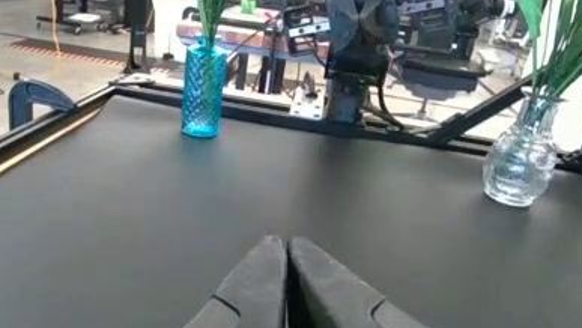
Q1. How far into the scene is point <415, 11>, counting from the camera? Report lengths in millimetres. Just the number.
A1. 554

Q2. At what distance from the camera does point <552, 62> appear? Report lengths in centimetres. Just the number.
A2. 54.2

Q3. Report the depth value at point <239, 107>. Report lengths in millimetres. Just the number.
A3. 751

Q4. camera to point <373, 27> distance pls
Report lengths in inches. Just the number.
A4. 21.5

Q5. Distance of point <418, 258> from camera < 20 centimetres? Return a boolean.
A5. False

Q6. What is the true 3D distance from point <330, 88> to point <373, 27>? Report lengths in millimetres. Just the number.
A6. 196

